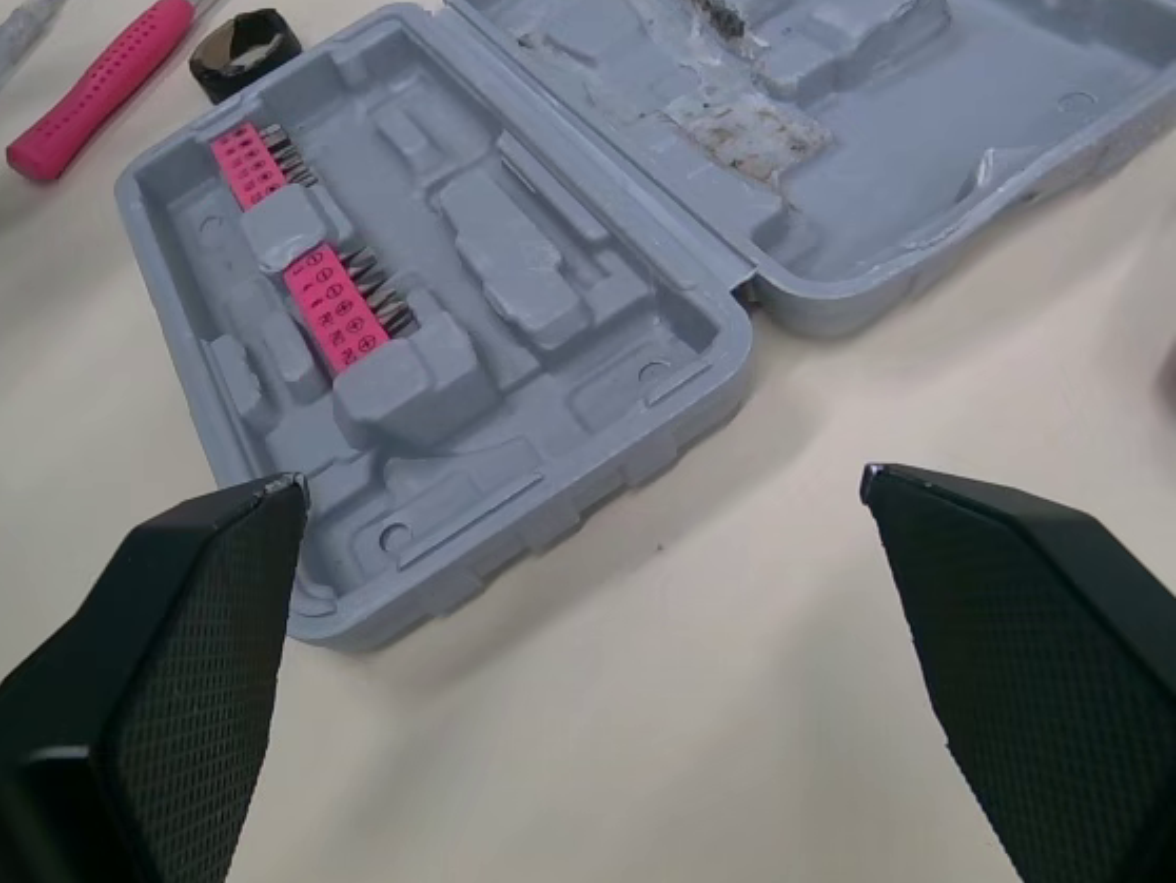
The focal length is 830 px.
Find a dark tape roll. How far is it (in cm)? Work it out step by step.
Position in the image: (256, 41)
Opposite edges: (196, 79), (288, 23)
Size in the image = sqrt((288 - 196)**2 + (79 - 23)**2) = 108 px
Actual size ~ 4.2 cm
Depth = focal length * actual size / size in the image = 830 * 4.2 / 108 = 32.3 cm
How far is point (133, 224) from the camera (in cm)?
26.0
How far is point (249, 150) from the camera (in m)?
0.269
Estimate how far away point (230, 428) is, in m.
0.208
